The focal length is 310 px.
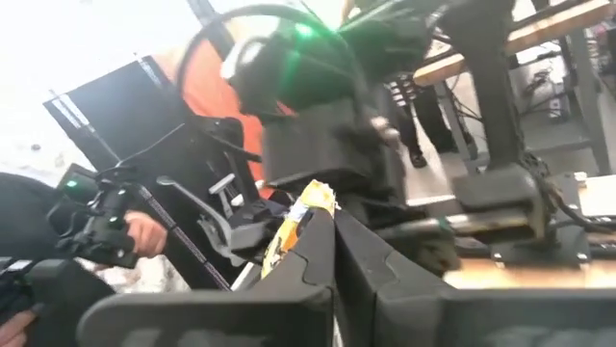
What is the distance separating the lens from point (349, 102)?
201mm

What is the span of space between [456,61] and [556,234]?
4.669 ft

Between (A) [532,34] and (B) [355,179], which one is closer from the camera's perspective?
(B) [355,179]

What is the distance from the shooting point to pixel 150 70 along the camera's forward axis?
207.4 cm

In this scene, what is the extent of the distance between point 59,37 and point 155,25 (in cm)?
52.7

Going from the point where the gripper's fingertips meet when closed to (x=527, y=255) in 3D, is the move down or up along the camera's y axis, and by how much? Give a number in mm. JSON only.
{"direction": "down", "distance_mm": 115}

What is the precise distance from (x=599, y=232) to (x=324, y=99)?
519 mm

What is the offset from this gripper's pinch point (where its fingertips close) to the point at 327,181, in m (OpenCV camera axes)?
(0.000, -0.013, 0.077)

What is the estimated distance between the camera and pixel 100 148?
5.886 ft

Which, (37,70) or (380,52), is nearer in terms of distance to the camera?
(380,52)

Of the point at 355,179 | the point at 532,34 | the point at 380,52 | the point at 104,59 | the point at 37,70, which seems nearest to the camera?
the point at 355,179

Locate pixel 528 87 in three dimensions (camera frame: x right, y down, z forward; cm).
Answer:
(166.8, -65.4, 233.6)

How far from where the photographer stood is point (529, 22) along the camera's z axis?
1513mm

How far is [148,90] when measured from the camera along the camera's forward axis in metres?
2.058

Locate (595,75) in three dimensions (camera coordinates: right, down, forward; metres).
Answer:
(1.408, -0.480, 1.512)

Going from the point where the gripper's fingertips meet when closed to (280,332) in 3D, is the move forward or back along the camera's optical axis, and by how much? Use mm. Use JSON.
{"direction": "back", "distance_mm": 75}

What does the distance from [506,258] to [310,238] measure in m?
0.552

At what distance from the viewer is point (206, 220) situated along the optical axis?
198.3 centimetres

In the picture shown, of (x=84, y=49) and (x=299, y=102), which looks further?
(x=84, y=49)

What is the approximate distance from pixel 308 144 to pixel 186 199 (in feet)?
6.359

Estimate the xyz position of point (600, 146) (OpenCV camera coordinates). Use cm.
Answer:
(153.3, -14.2, 161.9)

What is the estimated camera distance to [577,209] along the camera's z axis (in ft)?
1.672

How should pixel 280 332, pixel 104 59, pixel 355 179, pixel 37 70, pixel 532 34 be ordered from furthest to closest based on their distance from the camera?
pixel 104 59 → pixel 37 70 → pixel 532 34 → pixel 355 179 → pixel 280 332

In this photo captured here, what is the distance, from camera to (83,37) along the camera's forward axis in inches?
71.37

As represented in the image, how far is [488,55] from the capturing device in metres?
0.384

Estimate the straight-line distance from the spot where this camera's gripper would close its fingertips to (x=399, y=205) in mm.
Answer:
99
